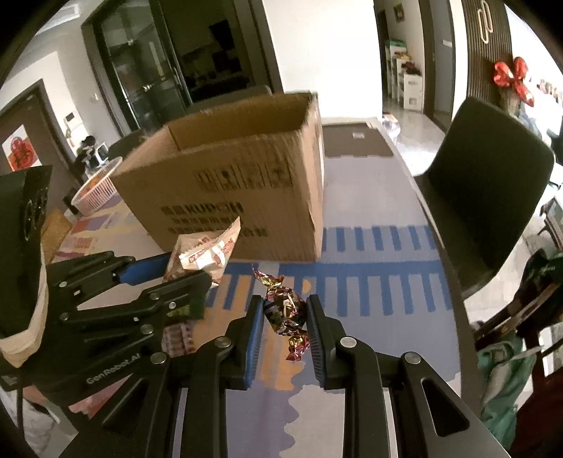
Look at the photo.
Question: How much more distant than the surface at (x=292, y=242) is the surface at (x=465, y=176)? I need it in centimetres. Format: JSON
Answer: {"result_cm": 21.9}

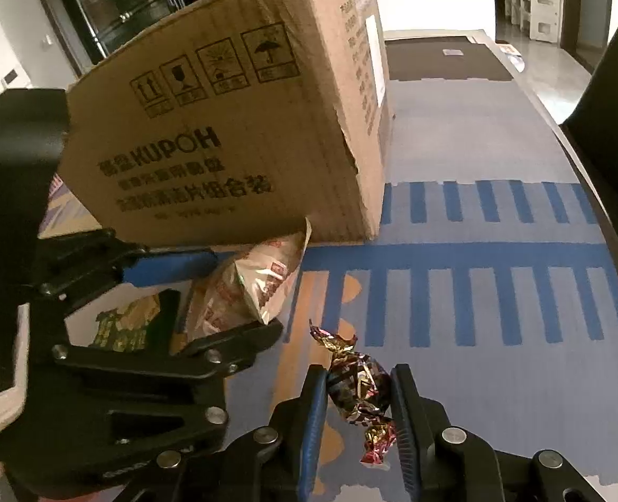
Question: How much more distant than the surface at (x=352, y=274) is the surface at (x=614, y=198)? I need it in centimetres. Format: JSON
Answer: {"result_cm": 20.4}

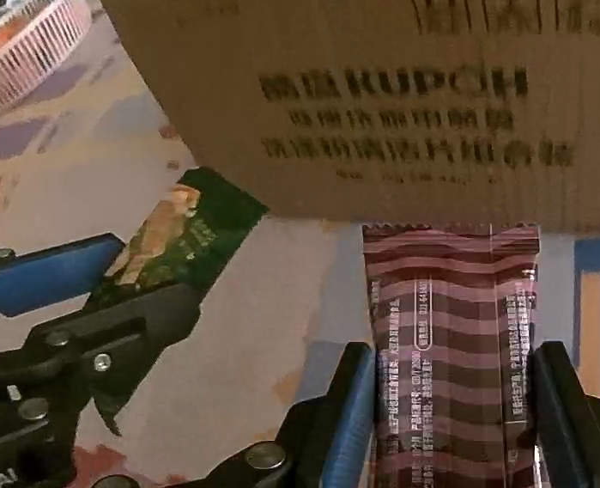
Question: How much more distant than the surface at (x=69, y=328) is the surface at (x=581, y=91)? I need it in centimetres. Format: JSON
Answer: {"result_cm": 2.4}

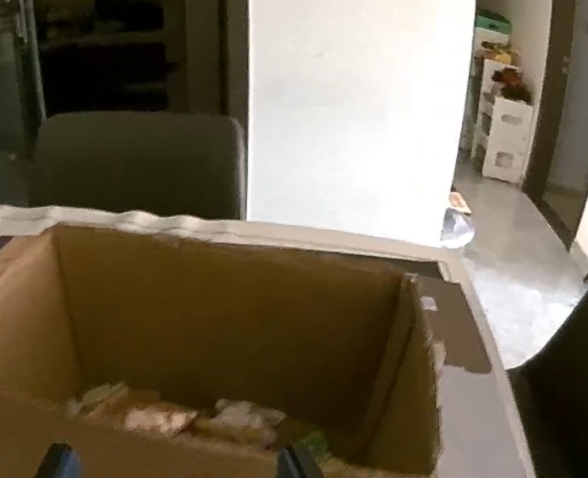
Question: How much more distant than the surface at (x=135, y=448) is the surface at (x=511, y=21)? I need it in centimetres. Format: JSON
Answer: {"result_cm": 327.7}

